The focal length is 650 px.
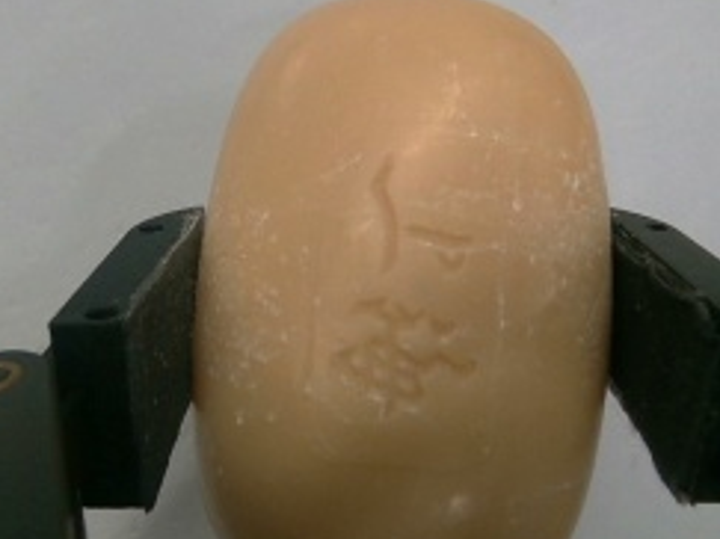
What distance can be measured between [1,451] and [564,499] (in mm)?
68

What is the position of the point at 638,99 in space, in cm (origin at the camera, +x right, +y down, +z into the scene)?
(6.3, -3.9, 14.5)

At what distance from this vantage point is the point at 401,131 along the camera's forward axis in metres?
0.08

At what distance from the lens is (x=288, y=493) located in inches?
3.15

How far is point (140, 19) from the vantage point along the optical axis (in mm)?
139

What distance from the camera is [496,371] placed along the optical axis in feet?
0.26

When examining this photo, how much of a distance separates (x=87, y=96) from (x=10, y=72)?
0.67 inches

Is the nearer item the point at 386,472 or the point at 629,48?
the point at 386,472

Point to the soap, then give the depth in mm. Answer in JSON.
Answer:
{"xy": [401, 315], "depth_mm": 77}

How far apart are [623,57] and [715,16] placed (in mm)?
26

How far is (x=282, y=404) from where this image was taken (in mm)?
80

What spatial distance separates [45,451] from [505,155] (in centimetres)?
6.2

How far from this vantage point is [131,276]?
0.08m

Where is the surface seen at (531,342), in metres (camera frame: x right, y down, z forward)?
(0.022, 0.009, 0.081)

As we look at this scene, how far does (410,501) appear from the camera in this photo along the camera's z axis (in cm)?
7.9

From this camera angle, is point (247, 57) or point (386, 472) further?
point (247, 57)

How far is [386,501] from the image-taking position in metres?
0.08
